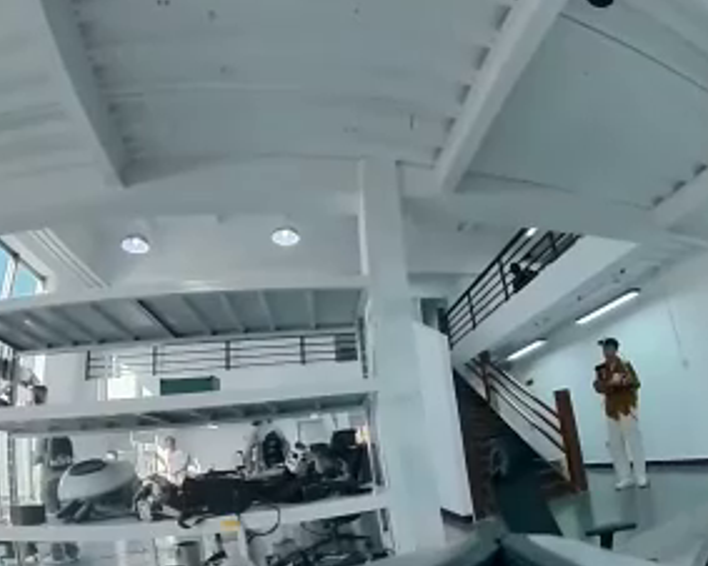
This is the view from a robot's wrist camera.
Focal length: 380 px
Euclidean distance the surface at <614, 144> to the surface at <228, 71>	2.51m
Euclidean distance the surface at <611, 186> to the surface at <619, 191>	0.12m
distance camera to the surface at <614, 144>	2.27m
